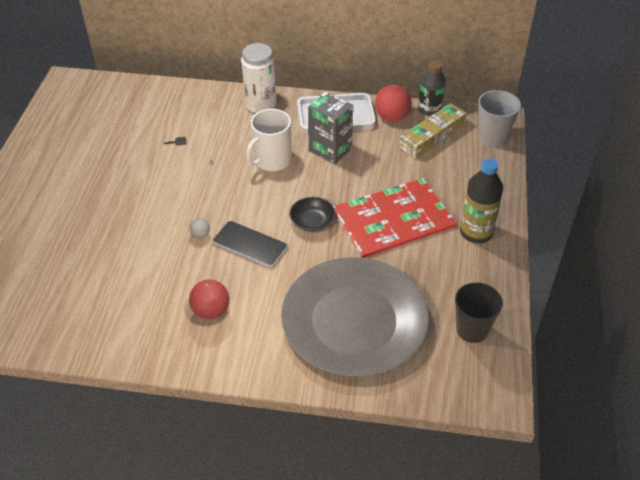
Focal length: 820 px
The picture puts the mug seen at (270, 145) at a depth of 1.71 metres.
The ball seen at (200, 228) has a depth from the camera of 1.61 metres.
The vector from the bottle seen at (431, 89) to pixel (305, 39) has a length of 0.47 metres.
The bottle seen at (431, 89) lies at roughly 1.83 metres from the camera.
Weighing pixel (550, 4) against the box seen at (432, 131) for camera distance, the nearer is the box seen at (432, 131).
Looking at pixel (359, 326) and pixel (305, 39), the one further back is pixel (305, 39).
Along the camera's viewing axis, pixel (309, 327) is 1.48 metres out.
